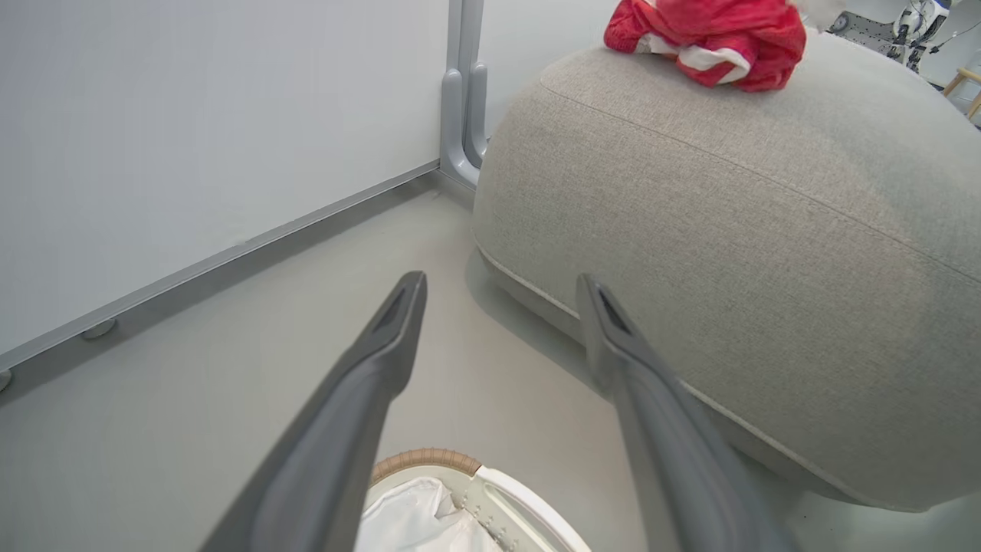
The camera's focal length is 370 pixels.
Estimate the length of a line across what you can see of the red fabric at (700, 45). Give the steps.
Real size: about 17.8 cm
Edges: (607, 45), (804, 45)
Size in pixels = 804 - 607 = 197 px
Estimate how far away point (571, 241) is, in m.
0.39
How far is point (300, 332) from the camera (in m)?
0.49
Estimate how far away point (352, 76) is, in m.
0.49
